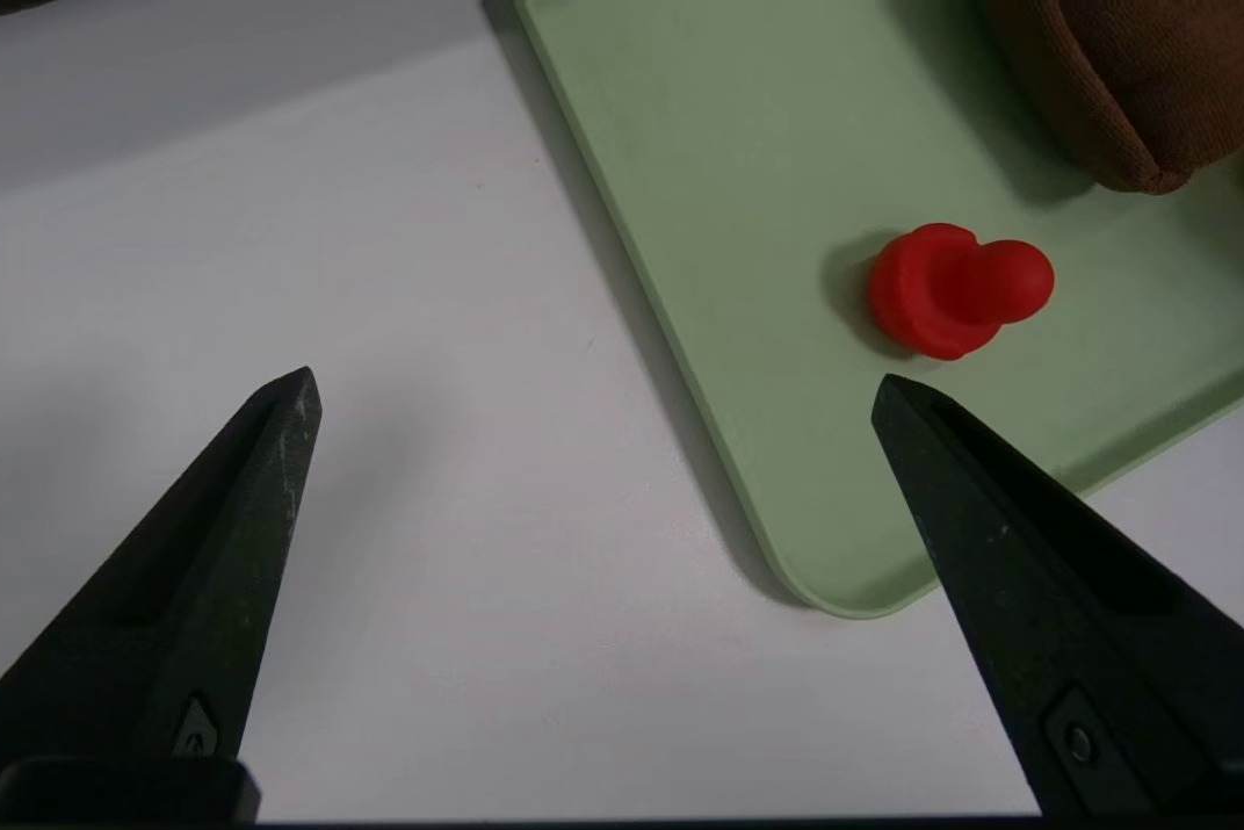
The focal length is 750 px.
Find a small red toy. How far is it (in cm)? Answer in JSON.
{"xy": [955, 286], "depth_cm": 23.9}
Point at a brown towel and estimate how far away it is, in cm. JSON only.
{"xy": [1151, 73], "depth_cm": 24.0}
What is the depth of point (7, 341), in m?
0.21
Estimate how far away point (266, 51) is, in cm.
23.2
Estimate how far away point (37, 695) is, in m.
0.07
